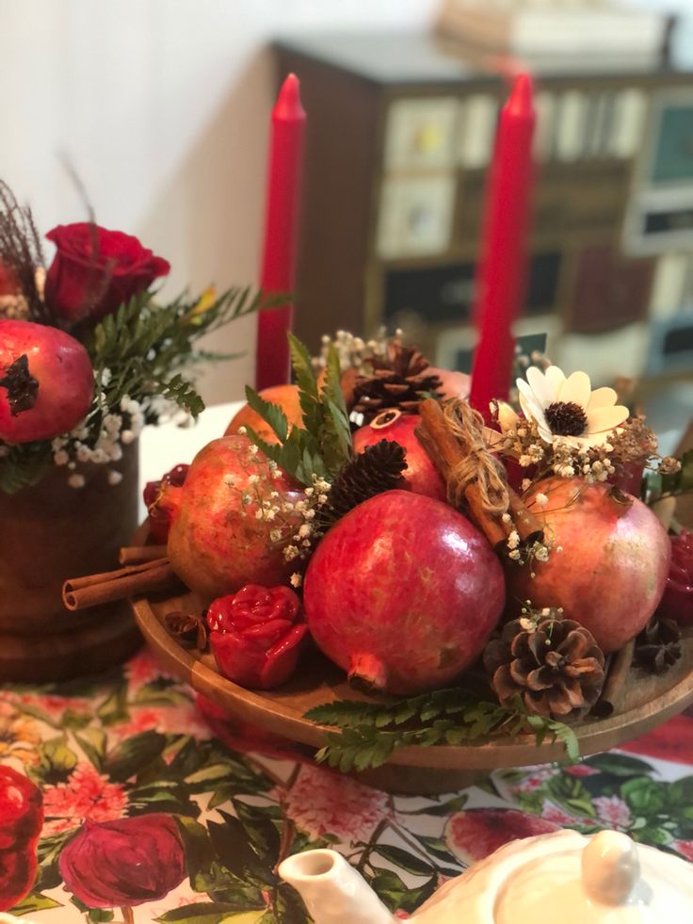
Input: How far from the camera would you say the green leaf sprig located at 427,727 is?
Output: About 73.9 cm.
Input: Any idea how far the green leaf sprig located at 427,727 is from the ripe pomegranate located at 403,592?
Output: Around 6.4 cm.
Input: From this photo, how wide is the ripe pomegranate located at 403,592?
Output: It's about 9.1 cm across.
